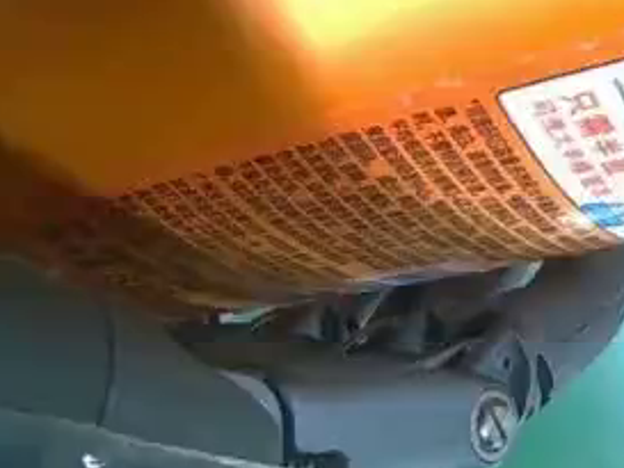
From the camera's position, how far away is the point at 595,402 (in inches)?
17.09

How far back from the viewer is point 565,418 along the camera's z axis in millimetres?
456

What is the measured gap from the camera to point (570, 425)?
0.465m

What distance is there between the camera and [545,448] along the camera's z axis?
49.4 cm
